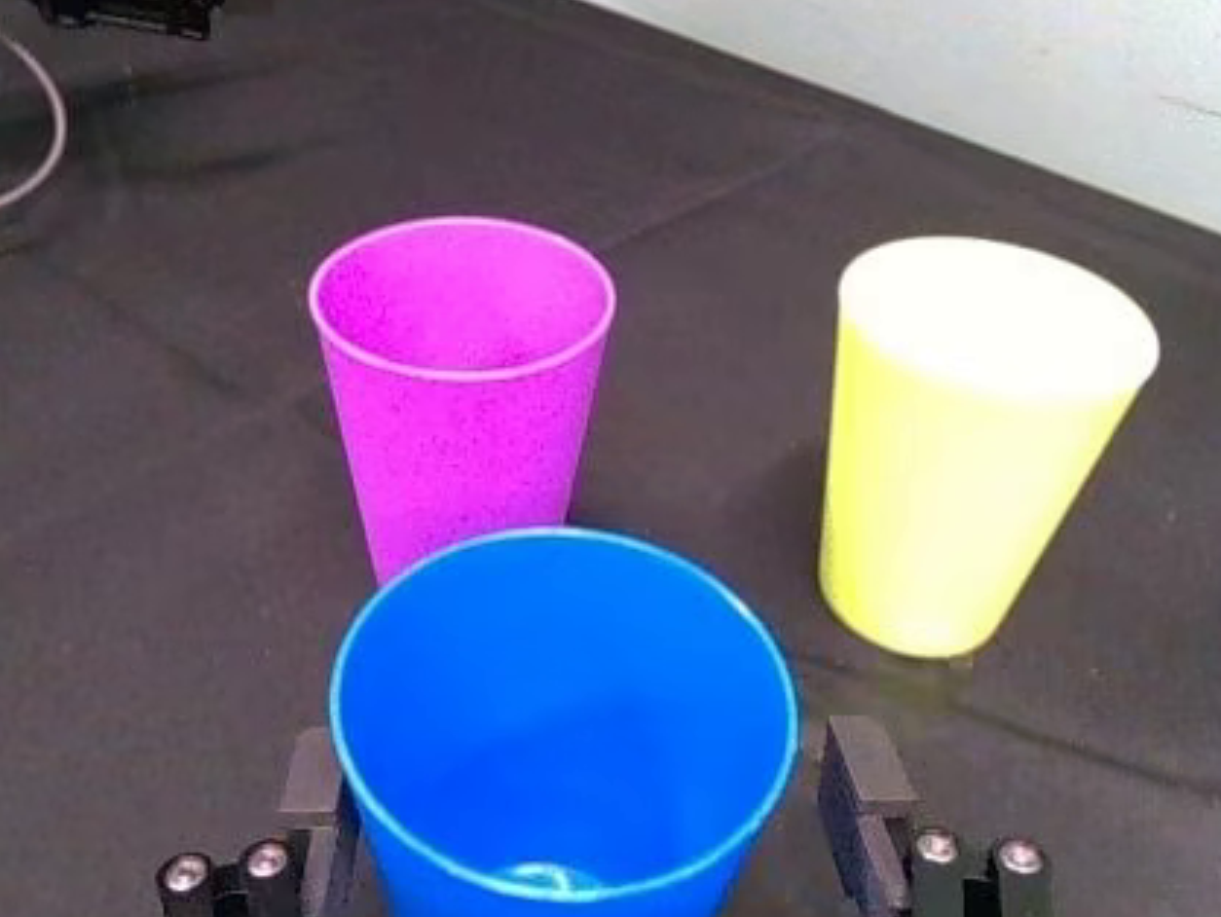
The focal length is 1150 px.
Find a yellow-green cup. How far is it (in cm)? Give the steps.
Pixel: (924, 541)
Opposite edges: (830, 599), (1040, 252)
Apparent size = √((1040 - 830)² + (599 - 252)²) = 406 px
Real size ≈ 9.3 cm
Distance = focal length · real size / apparent size = 1150 · 9.3 / 406 = 26.3 cm
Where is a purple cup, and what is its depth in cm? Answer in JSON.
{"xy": [462, 328], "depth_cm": 27.5}
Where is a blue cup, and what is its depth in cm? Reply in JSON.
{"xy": [568, 716], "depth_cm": 19.8}
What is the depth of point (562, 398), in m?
0.23
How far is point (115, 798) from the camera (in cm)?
23.3
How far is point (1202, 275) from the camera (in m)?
0.42
